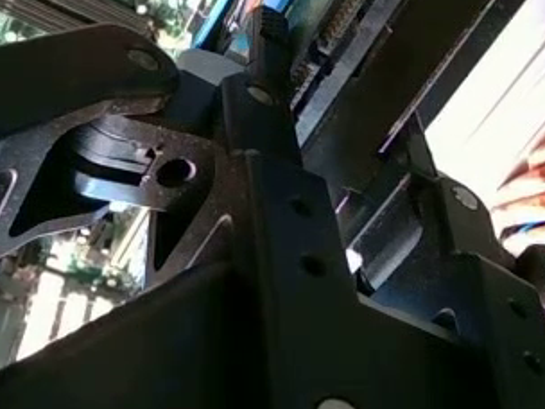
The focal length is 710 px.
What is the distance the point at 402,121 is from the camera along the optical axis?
143 mm

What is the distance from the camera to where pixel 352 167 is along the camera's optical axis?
0.146 metres

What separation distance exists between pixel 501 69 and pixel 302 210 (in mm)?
405

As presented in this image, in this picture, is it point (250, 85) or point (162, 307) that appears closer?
point (162, 307)

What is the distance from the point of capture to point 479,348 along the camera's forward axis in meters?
0.090

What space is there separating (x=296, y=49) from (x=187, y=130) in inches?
1.58

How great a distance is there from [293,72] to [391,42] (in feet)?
0.066

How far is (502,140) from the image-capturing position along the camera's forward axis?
495 millimetres

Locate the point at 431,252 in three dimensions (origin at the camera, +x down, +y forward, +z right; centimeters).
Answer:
(0.8, 12.0, 2.7)

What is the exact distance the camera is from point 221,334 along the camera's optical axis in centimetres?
7.9

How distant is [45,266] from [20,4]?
19.8cm

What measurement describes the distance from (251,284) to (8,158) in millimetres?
34

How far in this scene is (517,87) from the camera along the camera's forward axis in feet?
1.541

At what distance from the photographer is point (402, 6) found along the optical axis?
0.430 ft

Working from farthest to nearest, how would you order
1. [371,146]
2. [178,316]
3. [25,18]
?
1. [25,18]
2. [371,146]
3. [178,316]

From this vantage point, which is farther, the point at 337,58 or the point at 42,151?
the point at 337,58

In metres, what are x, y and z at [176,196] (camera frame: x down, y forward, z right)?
(-0.002, 0.121, -0.016)

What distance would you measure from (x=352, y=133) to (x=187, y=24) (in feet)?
0.949

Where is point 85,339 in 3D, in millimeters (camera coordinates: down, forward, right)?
(13, 70, -18)

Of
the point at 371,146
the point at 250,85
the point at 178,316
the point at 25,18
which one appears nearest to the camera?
the point at 178,316

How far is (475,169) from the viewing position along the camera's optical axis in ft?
1.668

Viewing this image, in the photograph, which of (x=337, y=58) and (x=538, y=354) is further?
(x=337, y=58)

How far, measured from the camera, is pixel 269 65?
0.438ft
